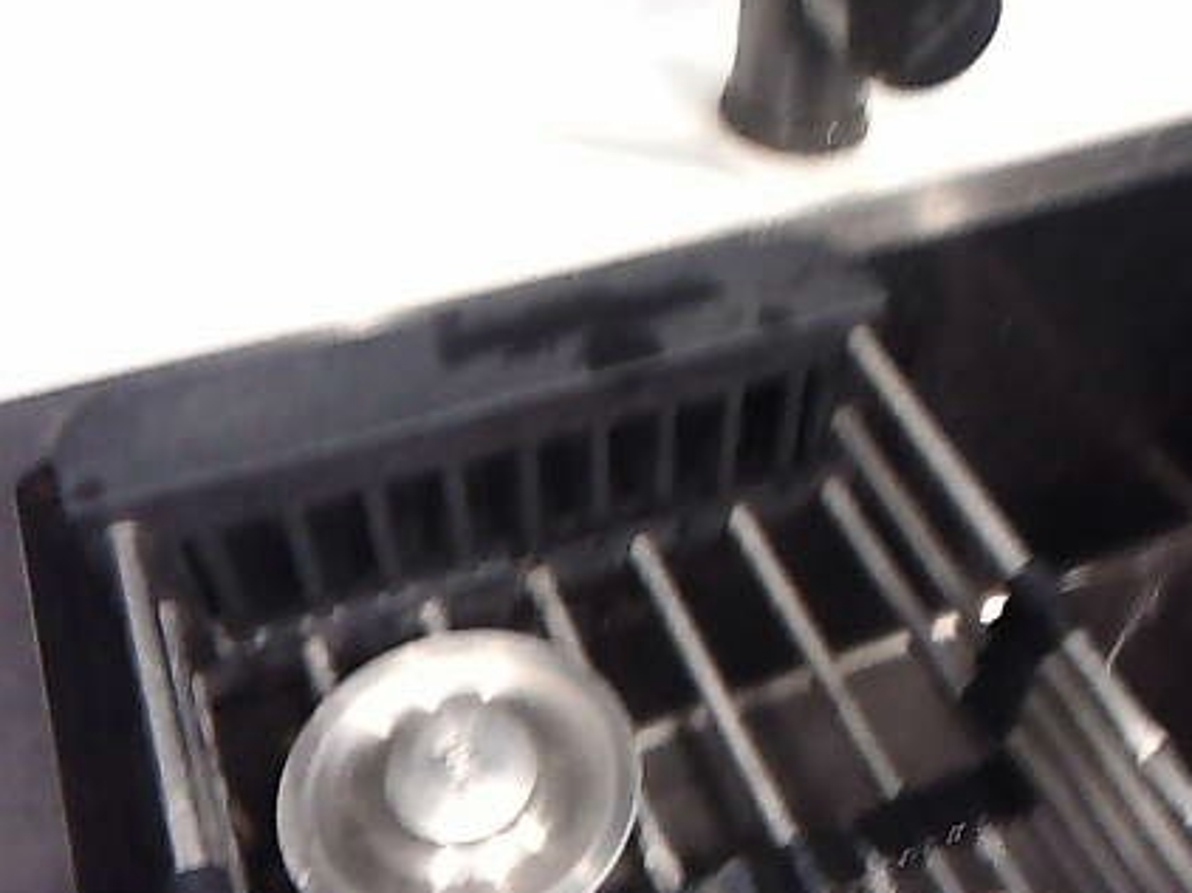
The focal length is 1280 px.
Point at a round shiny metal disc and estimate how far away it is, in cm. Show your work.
Position in the image: (456, 792)
Opposite edges: (283, 855), (631, 738)
Apparent span = sqrt((631 - 283)^2 + (855 - 738)^2) = 367 px
Real span ≈ 8.5 cm
Depth = focal length * real span / apparent span = 1280 * 8.5 / 367 = 29.6 cm
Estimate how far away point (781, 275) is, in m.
0.355
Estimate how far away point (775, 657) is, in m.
0.408
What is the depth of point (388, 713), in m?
0.324
